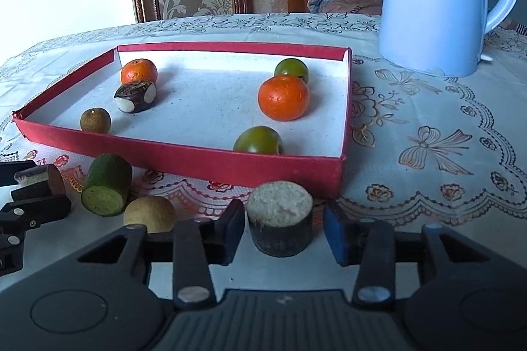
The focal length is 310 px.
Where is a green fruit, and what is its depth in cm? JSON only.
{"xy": [259, 139], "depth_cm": 18.8}
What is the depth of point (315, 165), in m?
0.17
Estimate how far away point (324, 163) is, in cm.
17.0
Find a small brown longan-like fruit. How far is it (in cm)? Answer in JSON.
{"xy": [94, 120], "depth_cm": 23.1}
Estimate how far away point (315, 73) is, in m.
0.33
